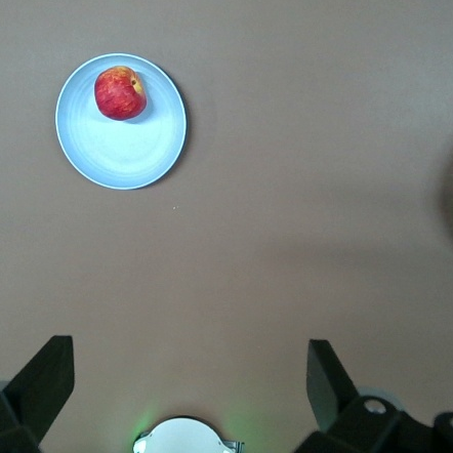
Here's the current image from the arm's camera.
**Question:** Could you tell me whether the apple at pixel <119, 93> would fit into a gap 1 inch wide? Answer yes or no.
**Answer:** No.

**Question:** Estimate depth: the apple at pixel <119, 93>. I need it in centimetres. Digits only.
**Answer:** 50.4

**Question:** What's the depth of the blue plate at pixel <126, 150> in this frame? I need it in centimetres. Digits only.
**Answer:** 61.9

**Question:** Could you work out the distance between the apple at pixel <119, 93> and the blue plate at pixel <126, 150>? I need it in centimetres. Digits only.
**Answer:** 12.7

